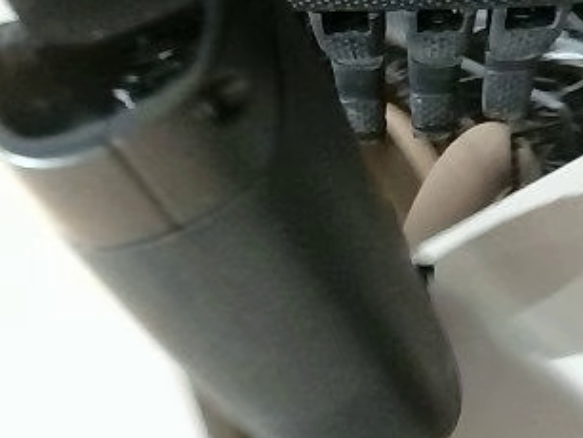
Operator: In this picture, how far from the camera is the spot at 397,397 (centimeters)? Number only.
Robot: 8.2
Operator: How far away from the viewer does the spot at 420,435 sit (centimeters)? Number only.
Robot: 9.0
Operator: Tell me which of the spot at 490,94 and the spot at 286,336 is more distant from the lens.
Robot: spot at 490,94
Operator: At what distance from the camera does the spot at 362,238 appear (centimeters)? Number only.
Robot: 6.8
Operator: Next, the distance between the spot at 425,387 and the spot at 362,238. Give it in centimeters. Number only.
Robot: 3.2
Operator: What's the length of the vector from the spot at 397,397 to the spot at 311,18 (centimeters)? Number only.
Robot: 7.6
